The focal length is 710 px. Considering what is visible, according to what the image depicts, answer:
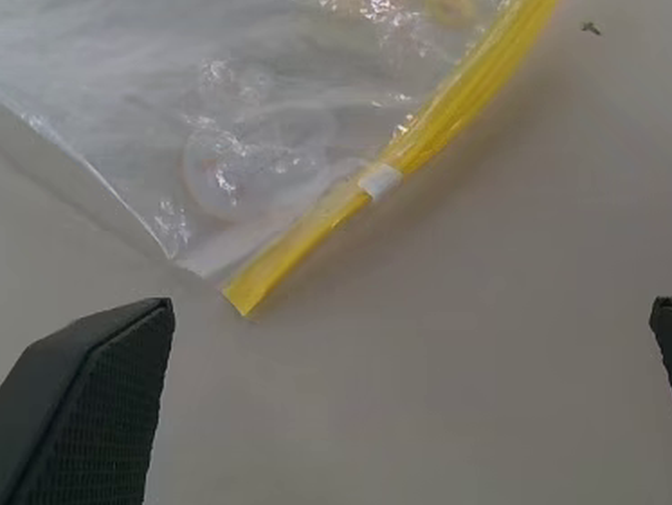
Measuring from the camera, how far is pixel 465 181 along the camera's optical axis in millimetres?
204

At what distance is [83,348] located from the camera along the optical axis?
0.07m

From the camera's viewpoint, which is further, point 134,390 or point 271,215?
point 271,215

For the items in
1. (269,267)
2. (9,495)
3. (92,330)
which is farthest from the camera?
(269,267)

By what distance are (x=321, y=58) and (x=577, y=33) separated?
96mm

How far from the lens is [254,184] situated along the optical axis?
194mm

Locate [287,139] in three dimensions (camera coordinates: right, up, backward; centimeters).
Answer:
(-1.4, 3.2, -20.5)

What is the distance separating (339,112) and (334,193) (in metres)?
0.03

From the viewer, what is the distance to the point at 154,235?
183mm

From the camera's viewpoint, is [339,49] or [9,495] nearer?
[9,495]

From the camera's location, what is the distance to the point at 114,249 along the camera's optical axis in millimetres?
180

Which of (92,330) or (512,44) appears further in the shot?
(512,44)

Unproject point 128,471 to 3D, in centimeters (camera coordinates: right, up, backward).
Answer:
(-2.4, -2.5, -8.2)

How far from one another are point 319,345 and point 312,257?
0.088 ft

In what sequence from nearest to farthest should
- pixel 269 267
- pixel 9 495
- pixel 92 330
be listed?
1. pixel 9 495
2. pixel 92 330
3. pixel 269 267

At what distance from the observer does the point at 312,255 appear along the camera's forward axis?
18.2 cm

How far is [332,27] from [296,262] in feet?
0.31

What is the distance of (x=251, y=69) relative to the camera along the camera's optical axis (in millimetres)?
219

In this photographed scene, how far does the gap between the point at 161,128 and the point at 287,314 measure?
0.07 metres

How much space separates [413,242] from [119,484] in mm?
122

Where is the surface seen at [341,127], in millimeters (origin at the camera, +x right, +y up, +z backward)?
(2, 37, -211)

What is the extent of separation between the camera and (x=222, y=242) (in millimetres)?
183

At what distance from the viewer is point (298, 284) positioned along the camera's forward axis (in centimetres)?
17.7
